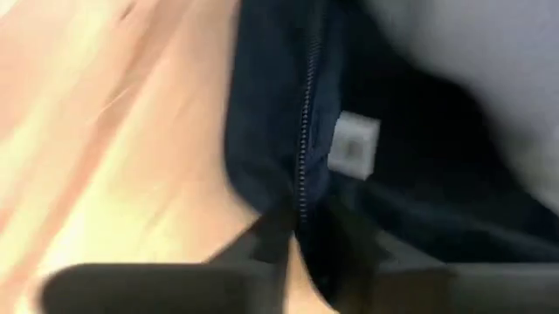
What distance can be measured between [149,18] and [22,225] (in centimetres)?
12.5

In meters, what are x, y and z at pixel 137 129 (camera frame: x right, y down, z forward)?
(-0.072, -0.015, 0.143)

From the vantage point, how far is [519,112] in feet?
0.380

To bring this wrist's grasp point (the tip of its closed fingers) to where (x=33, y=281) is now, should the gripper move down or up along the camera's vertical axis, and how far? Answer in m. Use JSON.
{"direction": "down", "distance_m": 0.032}

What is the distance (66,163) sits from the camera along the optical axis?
133 millimetres

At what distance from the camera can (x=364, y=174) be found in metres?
0.139

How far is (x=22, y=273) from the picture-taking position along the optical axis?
11.6 centimetres

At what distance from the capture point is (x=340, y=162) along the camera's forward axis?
0.139 metres

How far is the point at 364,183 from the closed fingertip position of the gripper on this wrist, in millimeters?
43

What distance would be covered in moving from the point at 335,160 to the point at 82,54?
147mm

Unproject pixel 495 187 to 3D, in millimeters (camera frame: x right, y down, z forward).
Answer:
(104, 14, 135)

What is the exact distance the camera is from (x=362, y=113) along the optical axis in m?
0.147

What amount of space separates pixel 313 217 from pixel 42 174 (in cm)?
12.6

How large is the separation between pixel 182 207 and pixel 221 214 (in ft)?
0.062

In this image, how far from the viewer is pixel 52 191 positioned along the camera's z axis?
0.128 m

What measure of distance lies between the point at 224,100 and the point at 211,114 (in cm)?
1.1

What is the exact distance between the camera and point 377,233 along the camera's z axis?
2.83 inches

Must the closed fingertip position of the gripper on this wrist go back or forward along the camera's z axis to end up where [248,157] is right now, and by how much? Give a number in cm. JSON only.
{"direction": "forward", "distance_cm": 3.3}

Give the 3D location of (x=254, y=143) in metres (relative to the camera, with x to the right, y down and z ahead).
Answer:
(-0.012, -0.008, 0.144)

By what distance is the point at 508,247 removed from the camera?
0.125 m

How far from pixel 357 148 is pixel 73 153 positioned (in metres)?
0.138

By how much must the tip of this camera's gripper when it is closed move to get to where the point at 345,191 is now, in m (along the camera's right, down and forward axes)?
(0.021, -0.003, 0.025)
